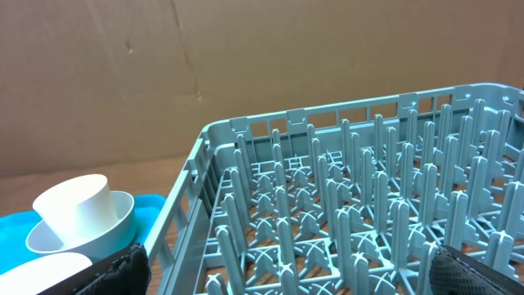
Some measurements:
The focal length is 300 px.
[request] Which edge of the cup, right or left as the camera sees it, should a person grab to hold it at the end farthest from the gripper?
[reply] Left
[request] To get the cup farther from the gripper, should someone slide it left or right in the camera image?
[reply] Left
